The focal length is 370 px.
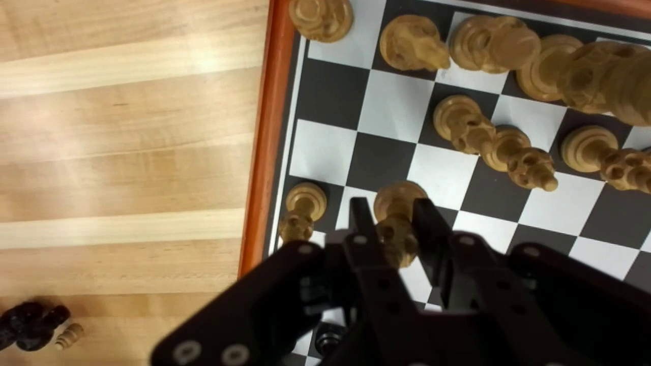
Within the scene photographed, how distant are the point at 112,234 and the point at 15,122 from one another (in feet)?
0.384

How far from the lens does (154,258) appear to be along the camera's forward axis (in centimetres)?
33.7

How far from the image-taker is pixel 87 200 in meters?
0.322

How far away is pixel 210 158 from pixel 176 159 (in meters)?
0.028

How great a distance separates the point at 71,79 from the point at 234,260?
0.190 m

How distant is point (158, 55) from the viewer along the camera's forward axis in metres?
0.268

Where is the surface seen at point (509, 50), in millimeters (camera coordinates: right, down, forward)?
(72, -53, 147)

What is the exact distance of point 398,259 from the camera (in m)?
0.155

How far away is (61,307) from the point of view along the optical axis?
1.213 feet

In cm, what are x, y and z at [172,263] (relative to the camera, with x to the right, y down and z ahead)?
(-13.9, 7.2, 33.7)

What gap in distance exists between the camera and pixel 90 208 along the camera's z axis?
32.5 cm

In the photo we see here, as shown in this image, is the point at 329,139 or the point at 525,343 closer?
the point at 525,343

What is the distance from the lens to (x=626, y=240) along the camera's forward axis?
0.250 meters

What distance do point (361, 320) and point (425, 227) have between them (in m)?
0.066

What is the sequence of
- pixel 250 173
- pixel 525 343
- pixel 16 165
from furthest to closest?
1. pixel 16 165
2. pixel 250 173
3. pixel 525 343

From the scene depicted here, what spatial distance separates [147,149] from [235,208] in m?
0.083

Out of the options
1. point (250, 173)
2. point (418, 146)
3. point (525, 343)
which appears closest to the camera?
point (525, 343)

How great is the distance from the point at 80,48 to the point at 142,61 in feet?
0.157

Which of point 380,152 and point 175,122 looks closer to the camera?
point 380,152

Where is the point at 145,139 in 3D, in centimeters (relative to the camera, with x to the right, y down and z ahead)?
(-14.2, -3.5, 29.4)

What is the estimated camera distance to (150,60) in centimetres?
27.0

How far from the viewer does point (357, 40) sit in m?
0.227

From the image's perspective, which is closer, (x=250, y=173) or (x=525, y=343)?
(x=525, y=343)
